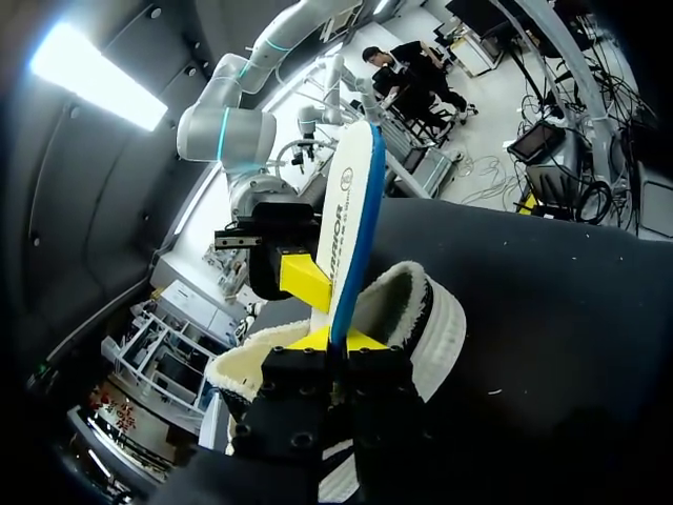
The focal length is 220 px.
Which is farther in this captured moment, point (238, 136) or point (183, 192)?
point (183, 192)

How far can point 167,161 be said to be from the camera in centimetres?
296.5

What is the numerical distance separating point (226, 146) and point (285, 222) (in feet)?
0.652

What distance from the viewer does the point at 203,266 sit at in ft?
14.364

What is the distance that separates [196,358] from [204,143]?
375.2 centimetres

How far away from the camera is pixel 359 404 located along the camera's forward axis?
6.3cm

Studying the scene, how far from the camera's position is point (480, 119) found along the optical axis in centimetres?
163.9

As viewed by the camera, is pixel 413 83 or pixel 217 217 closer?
pixel 413 83

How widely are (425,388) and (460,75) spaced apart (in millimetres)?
5018

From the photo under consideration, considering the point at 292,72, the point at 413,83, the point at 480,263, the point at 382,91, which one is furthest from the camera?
the point at 292,72

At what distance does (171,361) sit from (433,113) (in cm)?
477.0

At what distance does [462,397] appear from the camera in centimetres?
9.7

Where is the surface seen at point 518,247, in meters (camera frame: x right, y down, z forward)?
(0.132, 0.000, 0.123)

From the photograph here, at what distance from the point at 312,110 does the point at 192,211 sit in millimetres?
4211

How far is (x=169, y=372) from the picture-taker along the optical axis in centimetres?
196.5

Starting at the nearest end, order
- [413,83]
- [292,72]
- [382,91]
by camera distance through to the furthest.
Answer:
[413,83], [382,91], [292,72]

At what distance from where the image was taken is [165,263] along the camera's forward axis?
3.686 meters

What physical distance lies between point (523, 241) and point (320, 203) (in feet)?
3.784

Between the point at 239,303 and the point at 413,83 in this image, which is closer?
the point at 413,83

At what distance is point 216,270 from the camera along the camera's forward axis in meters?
4.470

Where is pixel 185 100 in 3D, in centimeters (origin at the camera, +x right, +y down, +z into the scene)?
(-248.3, -238.4, 236.4)

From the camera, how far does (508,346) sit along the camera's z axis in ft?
0.307

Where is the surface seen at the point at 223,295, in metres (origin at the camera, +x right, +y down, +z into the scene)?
(-2.427, 1.011, 4.175)
